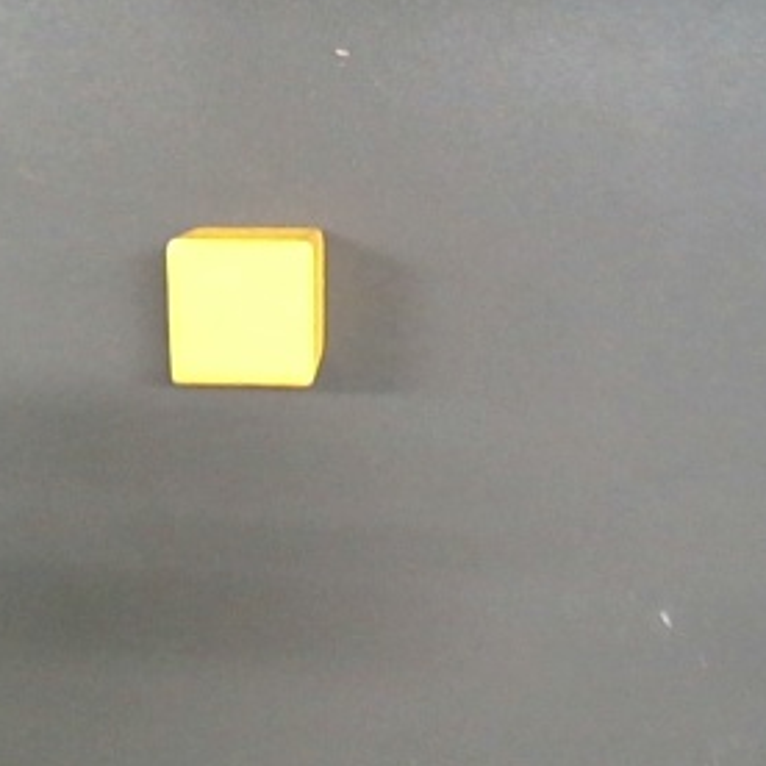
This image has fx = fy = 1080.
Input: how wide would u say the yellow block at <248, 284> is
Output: The yellow block at <248, 284>: about 5.2 cm.
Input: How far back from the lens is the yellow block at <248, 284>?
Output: I'd estimate 36.4 cm.
